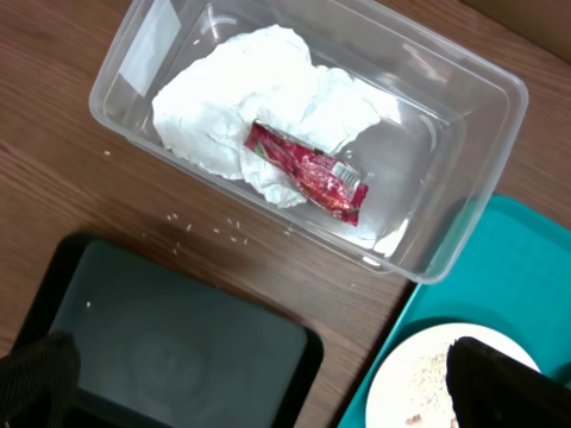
jaw tips to the plate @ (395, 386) forward along the gripper's axis (centimetres): 20.5
Up or down in image to aim the gripper at the plate: down
lateral correction for the plate: right
